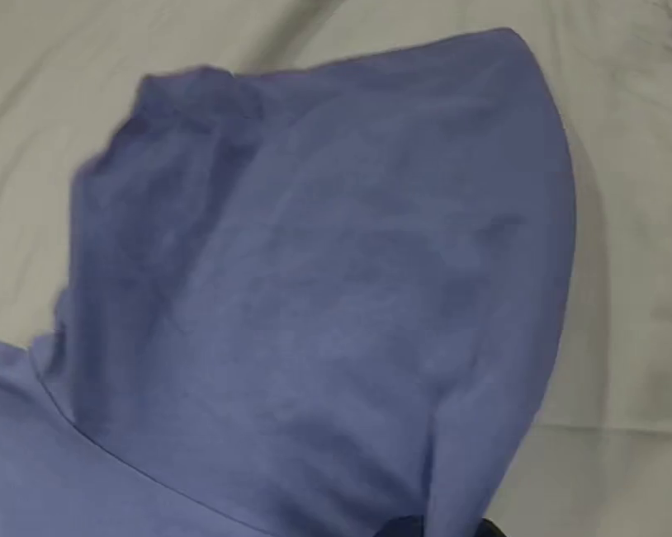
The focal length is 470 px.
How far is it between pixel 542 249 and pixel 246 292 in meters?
0.084

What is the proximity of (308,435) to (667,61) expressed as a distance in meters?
0.198

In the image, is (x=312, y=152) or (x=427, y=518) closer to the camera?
(x=427, y=518)

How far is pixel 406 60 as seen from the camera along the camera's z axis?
170 millimetres

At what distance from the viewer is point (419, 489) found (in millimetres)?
101

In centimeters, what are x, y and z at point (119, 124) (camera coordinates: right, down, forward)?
(-11.6, -7.7, 23.0)

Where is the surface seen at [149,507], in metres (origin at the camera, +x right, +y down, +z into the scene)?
(-0.059, 0.067, 0.122)

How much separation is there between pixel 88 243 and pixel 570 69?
0.193 m

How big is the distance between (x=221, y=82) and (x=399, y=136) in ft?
0.267

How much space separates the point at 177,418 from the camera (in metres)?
0.127

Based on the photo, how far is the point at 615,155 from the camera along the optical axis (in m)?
0.137

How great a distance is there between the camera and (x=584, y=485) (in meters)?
0.095

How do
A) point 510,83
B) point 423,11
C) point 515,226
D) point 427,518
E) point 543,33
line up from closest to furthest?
point 427,518 < point 515,226 < point 510,83 < point 543,33 < point 423,11

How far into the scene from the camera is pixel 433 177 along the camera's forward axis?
0.450 ft

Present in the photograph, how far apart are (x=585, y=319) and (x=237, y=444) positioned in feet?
0.330

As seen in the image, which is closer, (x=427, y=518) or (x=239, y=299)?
(x=427, y=518)

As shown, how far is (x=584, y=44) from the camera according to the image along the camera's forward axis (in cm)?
16.8

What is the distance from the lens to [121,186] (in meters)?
0.168

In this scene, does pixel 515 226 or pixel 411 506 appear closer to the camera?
pixel 411 506

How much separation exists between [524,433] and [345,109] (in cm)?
12.1

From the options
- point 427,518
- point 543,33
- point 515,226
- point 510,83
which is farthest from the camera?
point 543,33

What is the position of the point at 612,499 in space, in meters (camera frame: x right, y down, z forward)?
(0.066, 0.056, 0.091)

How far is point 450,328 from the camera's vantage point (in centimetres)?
11.5
